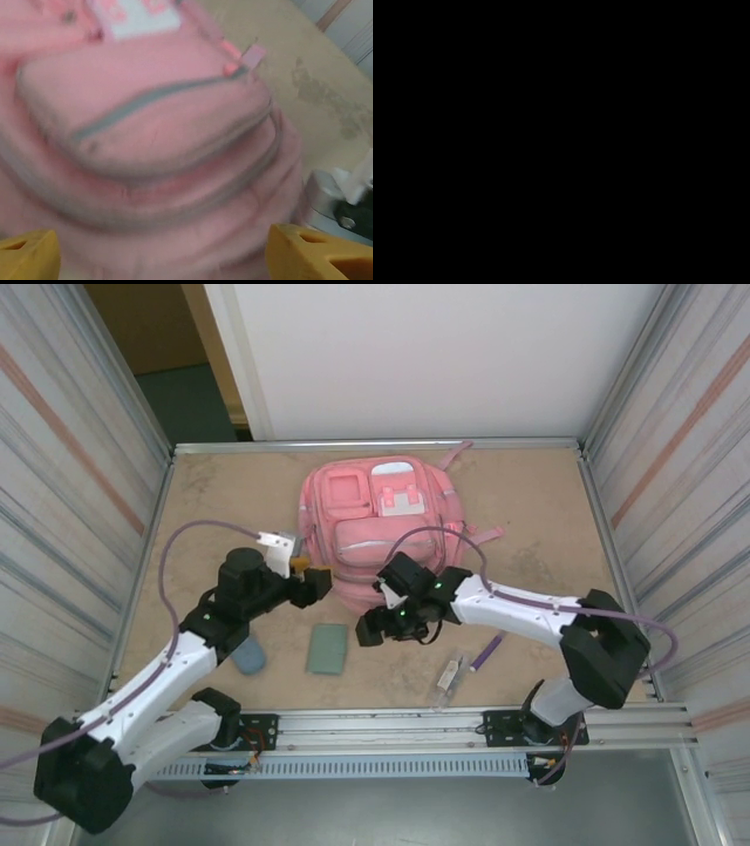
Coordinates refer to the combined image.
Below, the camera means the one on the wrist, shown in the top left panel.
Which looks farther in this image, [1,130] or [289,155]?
[289,155]

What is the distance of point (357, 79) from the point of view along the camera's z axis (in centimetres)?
63.1

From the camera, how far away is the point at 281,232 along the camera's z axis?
0.285 ft

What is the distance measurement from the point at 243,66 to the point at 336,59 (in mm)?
386

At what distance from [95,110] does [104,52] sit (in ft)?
0.268

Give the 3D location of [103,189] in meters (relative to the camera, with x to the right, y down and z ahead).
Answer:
(-0.056, 0.033, 0.209)

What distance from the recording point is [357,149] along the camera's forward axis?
0.496m

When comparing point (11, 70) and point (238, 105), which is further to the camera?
point (238, 105)

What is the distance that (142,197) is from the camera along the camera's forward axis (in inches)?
8.52

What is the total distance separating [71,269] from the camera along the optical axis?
23.7 centimetres

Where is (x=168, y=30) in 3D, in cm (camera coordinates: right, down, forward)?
(-2.1, -12.4, 35.3)

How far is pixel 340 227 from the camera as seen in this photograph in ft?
0.567

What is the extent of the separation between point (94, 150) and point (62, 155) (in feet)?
0.078

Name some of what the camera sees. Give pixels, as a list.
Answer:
- backpack [144,110]

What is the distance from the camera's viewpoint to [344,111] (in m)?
0.544

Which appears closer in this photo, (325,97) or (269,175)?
(269,175)

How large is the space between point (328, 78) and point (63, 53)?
1.598ft

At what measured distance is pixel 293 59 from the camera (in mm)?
573
